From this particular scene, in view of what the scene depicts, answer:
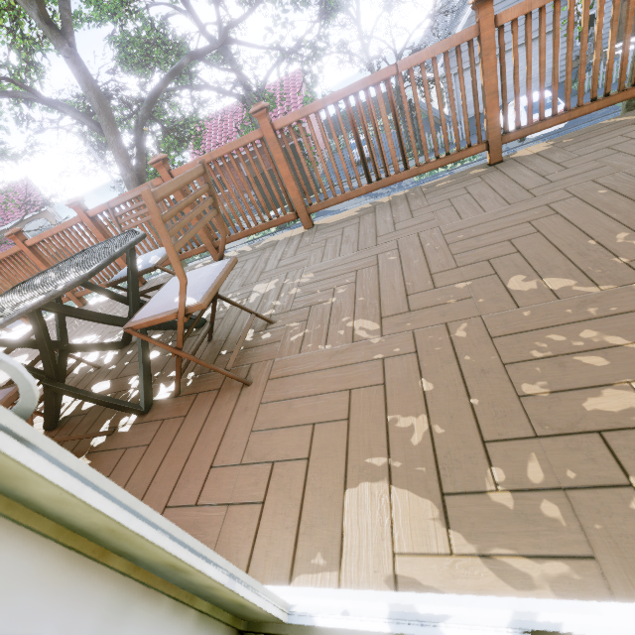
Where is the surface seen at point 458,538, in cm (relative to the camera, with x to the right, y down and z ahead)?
(35, 55, 79)

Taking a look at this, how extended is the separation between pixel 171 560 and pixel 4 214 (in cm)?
4238

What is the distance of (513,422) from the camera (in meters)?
0.96

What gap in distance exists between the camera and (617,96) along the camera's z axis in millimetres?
2281

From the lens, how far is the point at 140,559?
53 centimetres

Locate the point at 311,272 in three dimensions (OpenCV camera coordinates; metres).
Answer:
(-0.05, -0.33, 2.34)

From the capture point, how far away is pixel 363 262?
7.05ft

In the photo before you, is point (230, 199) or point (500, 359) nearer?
point (500, 359)

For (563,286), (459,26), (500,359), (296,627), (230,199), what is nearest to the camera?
(296,627)

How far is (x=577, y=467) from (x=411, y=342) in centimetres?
69

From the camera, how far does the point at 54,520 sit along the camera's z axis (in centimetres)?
46

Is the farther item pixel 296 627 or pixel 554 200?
pixel 554 200

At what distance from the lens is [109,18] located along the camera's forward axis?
14.2m

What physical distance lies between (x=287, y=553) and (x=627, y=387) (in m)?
1.09

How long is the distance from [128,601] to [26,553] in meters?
0.21

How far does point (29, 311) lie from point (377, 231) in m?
2.12

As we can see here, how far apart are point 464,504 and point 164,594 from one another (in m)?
0.73

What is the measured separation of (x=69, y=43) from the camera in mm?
7789

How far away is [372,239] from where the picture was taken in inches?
93.8

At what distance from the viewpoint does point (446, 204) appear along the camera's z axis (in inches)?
93.0

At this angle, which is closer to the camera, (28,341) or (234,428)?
(234,428)

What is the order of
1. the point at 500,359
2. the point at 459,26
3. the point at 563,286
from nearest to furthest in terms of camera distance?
the point at 500,359, the point at 563,286, the point at 459,26

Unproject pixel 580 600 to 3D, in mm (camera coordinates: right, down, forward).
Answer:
(531, 571, 640)
